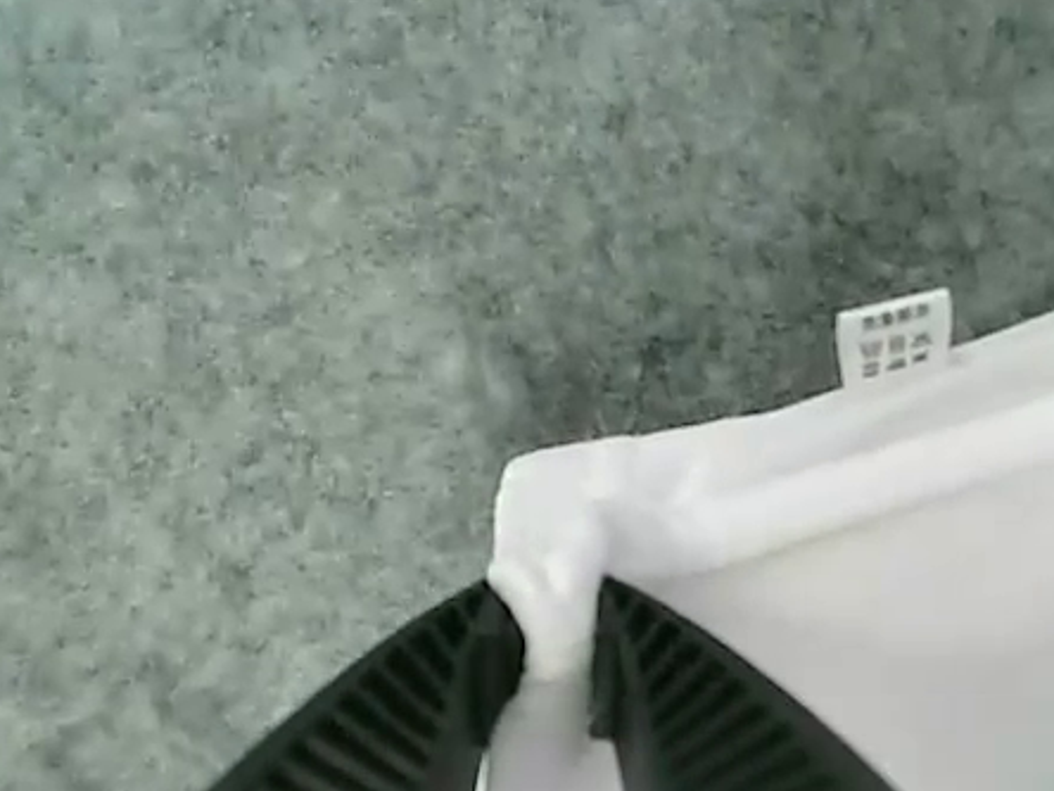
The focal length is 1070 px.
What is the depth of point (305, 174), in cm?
16.2
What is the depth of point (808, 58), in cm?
15.2
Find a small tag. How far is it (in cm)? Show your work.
Position in the image: (893, 336)
Edges: (839, 354), (950, 327)
Size in the image = √((950 - 839)² + (354 - 327)²) = 114 px
Physical size ≈ 1.5 cm
Distance = focal length × physical size / size in the image = 1070 × 1.5 / 114 = 14.1 cm
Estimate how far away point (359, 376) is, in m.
0.159
